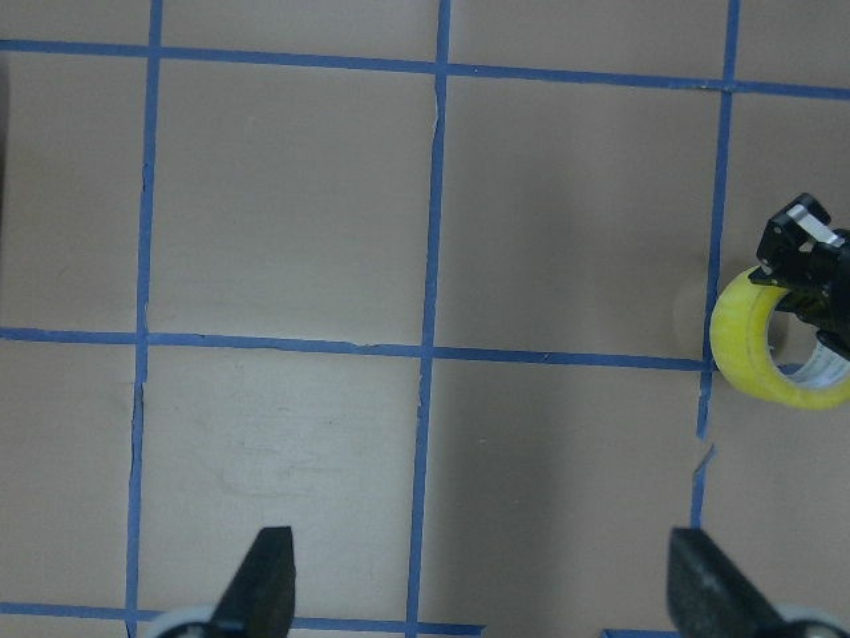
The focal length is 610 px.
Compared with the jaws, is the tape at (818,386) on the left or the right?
right
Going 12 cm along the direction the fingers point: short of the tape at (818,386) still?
Yes
